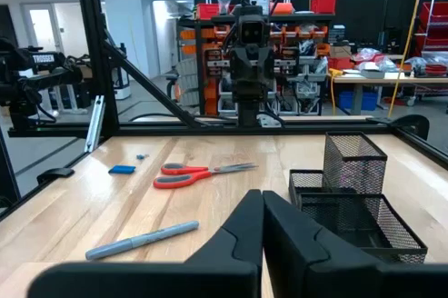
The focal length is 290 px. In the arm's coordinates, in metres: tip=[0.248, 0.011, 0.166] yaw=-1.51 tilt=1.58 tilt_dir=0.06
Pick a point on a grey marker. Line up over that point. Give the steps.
Grey marker: at (125, 244)
Spot straight below the gripper: below the image
Offset right in the image: about -0.142 m
Offset up in the image: about 0.193 m
Image right, in the arm's axes = (cos(yaw), sin(yaw)) = (cos(-1.51), sin(-1.51)) = (0.061, -0.998)
Image up, in the arm's axes = (-sin(yaw), cos(yaw)) = (0.998, 0.061)
Move = offset right * image right + offset up * image up = -0.142 * (0.061, -0.998) + 0.193 * (0.998, 0.061) = (0.184, 0.153) m
Goal = tip + move = (0.248, 0.011) + (0.184, 0.153) = (0.432, 0.164) m
Length of the move = sqrt(0.184^2 + 0.153^2) = 0.239 m
Already lined up (within 0.02 m)? 0.239 >= 0.02, so no
